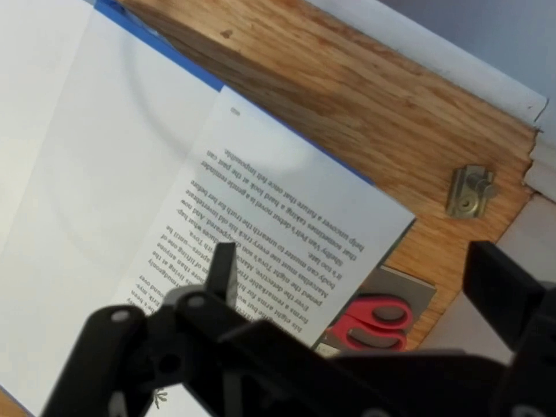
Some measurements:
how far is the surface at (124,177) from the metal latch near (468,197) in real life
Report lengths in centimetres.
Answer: 20.6
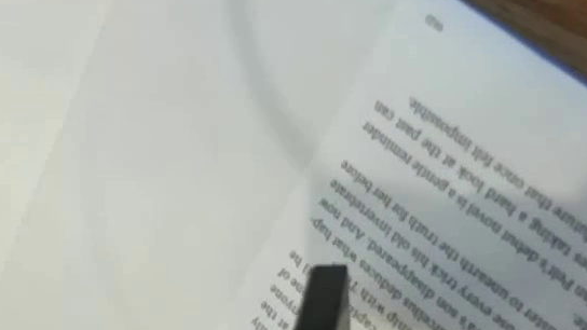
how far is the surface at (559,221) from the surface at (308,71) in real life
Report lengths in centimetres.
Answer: 6.7
